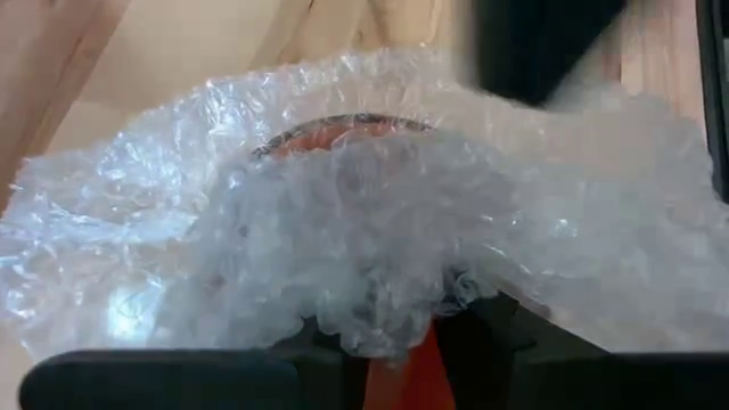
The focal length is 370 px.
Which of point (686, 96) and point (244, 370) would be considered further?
point (686, 96)

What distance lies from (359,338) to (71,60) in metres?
0.247

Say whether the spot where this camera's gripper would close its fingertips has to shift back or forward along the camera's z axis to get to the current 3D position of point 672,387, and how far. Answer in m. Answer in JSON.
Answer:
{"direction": "back", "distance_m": 0.074}

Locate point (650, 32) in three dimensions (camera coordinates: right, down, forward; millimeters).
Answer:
(213, -132, 274)

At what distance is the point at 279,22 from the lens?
23.4 cm

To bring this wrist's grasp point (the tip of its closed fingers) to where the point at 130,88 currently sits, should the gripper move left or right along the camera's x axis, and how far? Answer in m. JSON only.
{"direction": "left", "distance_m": 0.145}

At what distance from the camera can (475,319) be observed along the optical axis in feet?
0.228

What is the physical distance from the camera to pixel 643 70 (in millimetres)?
262

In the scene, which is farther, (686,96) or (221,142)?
(686,96)

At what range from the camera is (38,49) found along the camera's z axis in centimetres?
20.8

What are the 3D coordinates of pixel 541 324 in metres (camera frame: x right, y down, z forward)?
(0.032, 0.021, 0.067)

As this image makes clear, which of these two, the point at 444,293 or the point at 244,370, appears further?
the point at 444,293

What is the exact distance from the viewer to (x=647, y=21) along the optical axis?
27.8 centimetres

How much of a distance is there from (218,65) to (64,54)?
85 mm

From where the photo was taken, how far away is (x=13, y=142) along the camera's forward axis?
191 millimetres

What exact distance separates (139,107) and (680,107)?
0.352m

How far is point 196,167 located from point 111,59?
13.2 centimetres

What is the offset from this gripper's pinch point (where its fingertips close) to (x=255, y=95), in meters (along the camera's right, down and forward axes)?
(-0.057, -0.066, 0.044)

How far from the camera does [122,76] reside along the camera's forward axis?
210 mm

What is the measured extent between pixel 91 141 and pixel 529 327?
228mm

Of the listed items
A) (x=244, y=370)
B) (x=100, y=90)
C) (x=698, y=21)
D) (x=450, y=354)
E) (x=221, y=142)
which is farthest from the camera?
(x=698, y=21)

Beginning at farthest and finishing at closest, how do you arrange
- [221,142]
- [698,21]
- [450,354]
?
1. [698,21]
2. [221,142]
3. [450,354]

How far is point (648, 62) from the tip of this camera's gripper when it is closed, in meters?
0.278

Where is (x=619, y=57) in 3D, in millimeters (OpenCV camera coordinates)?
(181, -109, 263)

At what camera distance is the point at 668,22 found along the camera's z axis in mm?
280

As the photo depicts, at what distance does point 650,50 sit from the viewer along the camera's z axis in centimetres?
26.9
